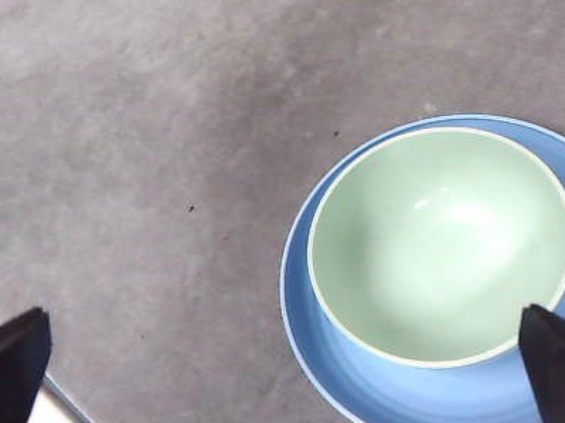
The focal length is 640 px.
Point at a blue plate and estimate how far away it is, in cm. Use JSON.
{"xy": [476, 408], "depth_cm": 33.1}
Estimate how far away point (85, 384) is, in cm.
42.8
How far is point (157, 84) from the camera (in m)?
0.563
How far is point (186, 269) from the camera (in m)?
0.447
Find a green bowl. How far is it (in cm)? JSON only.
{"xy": [445, 231], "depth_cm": 39.0}
